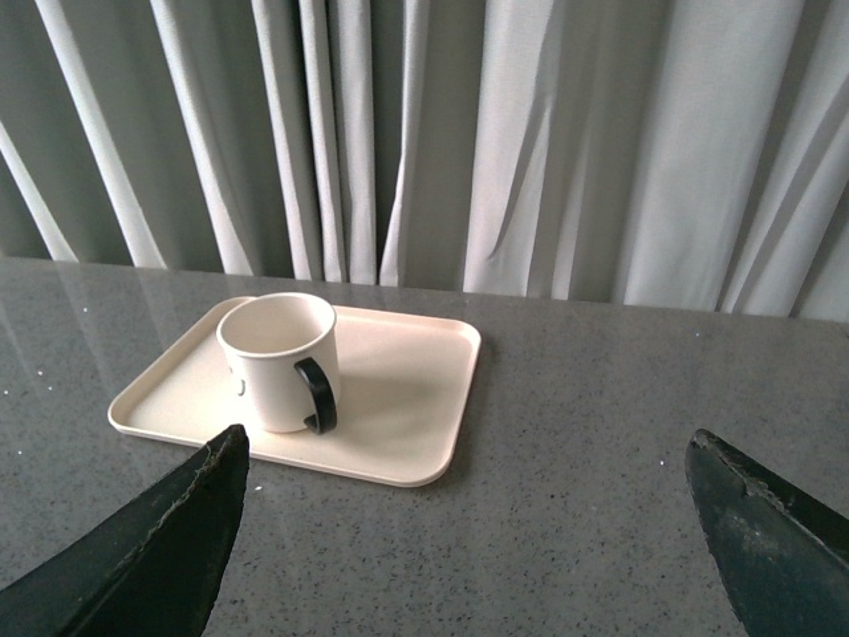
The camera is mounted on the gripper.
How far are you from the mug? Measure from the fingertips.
About 38.6 cm
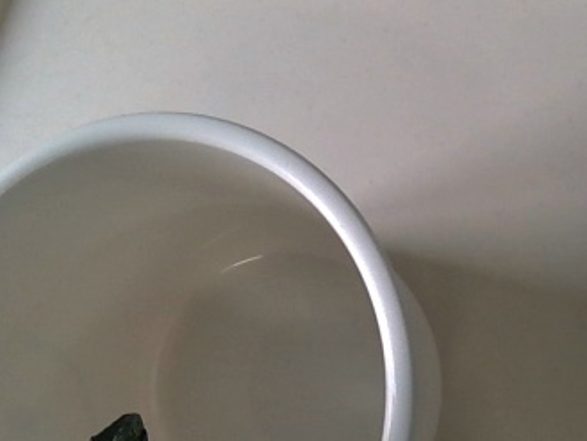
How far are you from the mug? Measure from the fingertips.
About 10.2 cm
